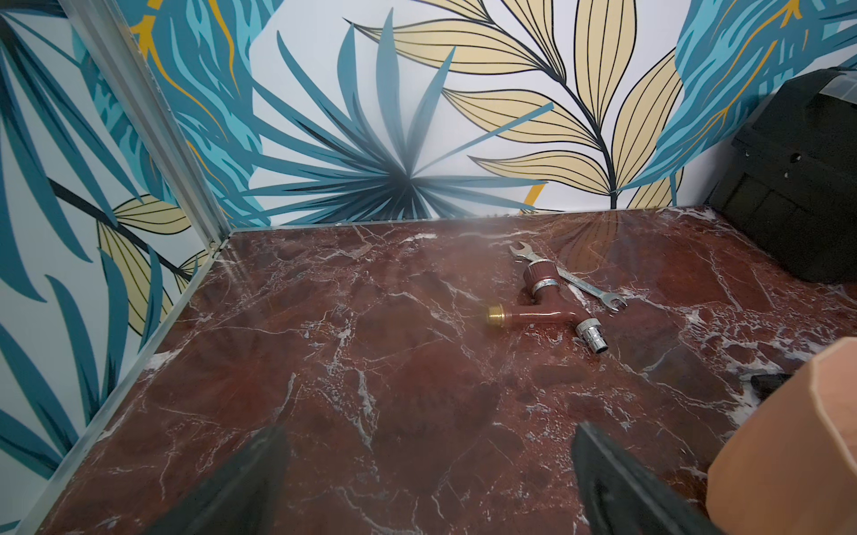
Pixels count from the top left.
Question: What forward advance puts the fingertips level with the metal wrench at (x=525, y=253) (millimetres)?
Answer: I'd say 305 millimetres.

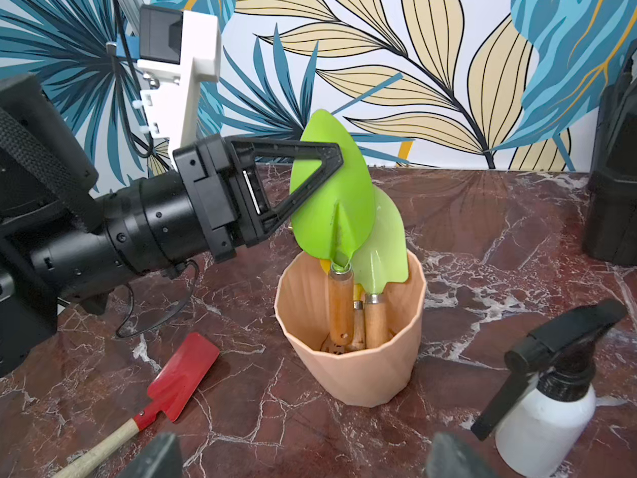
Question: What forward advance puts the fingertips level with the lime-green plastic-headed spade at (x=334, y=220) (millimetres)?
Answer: I'd say 185 millimetres.

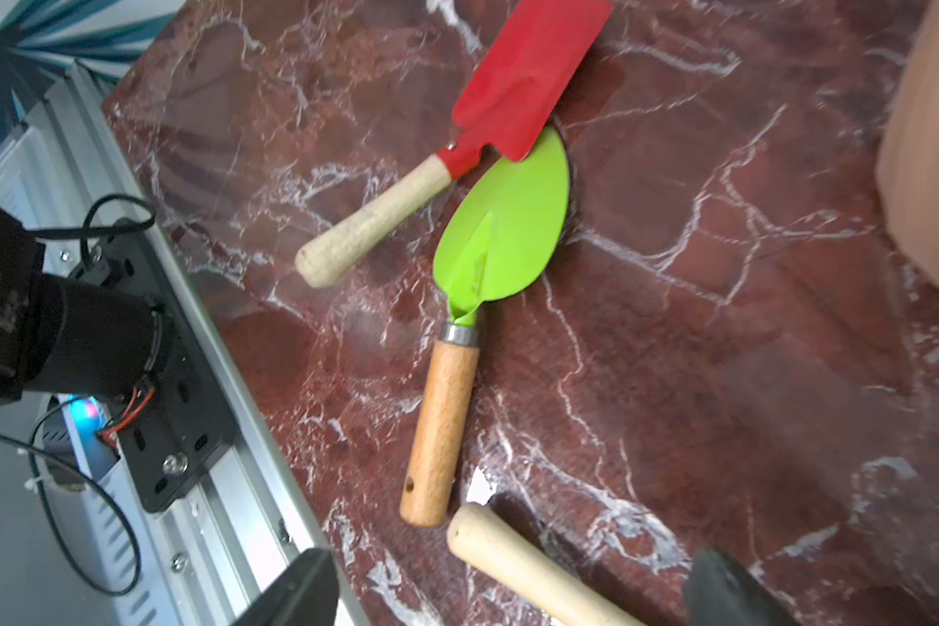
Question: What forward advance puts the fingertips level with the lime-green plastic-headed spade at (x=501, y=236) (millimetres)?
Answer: I'd say 161 millimetres.

